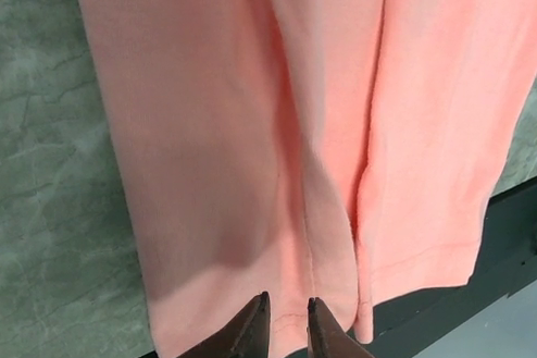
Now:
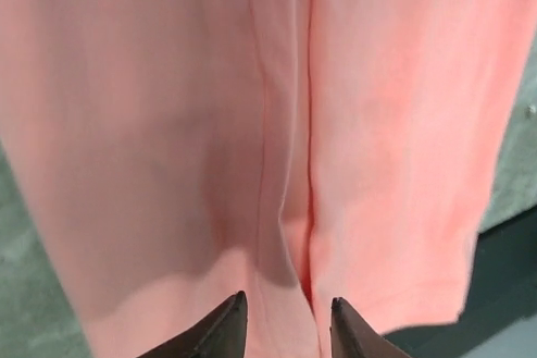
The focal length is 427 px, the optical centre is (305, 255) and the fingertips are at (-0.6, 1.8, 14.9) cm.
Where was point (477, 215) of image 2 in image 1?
[494, 178]
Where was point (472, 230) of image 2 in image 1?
[488, 192]
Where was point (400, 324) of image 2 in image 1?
[419, 285]
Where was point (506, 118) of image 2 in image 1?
[530, 83]
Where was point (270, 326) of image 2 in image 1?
[315, 275]
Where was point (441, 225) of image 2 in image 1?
[463, 187]
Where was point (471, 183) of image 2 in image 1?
[491, 146]
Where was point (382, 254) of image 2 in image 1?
[414, 208]
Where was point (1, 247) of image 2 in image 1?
[75, 136]
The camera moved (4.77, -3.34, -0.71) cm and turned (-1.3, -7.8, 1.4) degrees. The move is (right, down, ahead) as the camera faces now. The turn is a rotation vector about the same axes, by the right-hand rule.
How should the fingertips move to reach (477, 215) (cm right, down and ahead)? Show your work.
In image 1: (494, 178)
Lens distortion: small
Corrected for the turn = (494, 178) rotated by (1.3, 7.8, -1.4) degrees = (567, 156)
Parallax in x = 567 - 477 = 90 px
Pixels from centre = 567 - 305 = 262 px
Depth = (focal length × move right - pixels from centre × move ahead) / parallax = (427 × 4.77 - 262 × (-0.71)) / 90 = (2036.79 - (-186.02)) / 90 = 2222.81 / 90 = 24.7 cm
Right of the camera = (x - centre x) × depth / focal length = (477 - 305) × 24.7 / 427 = 9.9 cm
Down from the camera = (y - centre y) × depth / focal length = (215 - 255) × 24.7 / 427 = -2.3 cm
From the fingertips = (right, down, depth) - fingertips = (9.9, -2.3, 24.7) - (-0.6, 1.8, 14.9) = (10.5, -4.1, 9.8) cm
Between the fingers? no
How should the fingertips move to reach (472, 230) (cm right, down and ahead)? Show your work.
In image 1: (488, 192)
Lens distortion: small
Corrected for the turn = (488, 192) rotated by (1.3, 7.8, -1.4) degrees = (561, 172)
Parallax in x = 561 - 472 = 89 px
Pixels from centre = 561 - 305 = 256 px
Depth = (focal length × move right - pixels from centre × move ahead) / parallax = (427 × 4.77 - 256 × (-0.71)) / 89 = (2036.79 - (-181.76)) / 89 = 2218.55 / 89 = 24.9 cm
Right of the camera = (x - centre x) × depth / focal length = (472 - 305) × 24.9 / 427 = 9.7 cm
Down from the camera = (y - centre y) × depth / focal length = (230 - 255) × 24.9 / 427 = -1.5 cm
From the fingertips = (right, down, depth) - fingertips = (9.7, -1.5, 24.9) - (-0.6, 1.8, 14.9) = (10.3, -3.3, 10.0) cm
Between the fingers? no
